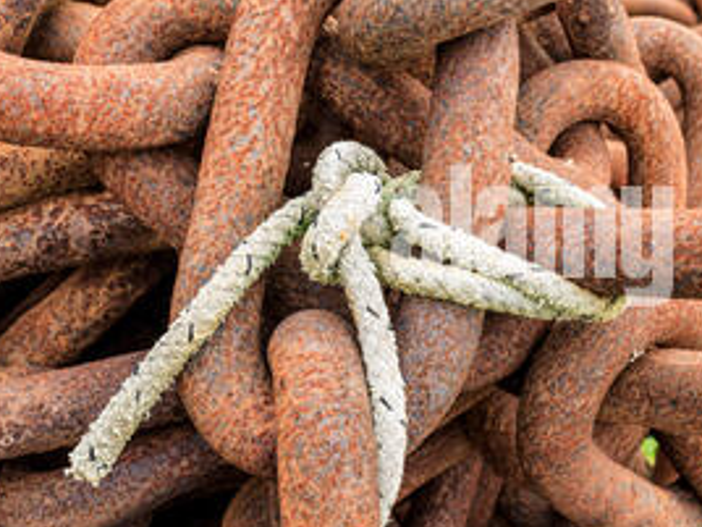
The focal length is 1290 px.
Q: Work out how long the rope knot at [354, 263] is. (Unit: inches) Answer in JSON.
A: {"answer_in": 13.0}
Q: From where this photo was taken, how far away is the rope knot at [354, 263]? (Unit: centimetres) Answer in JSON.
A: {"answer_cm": 73.1}
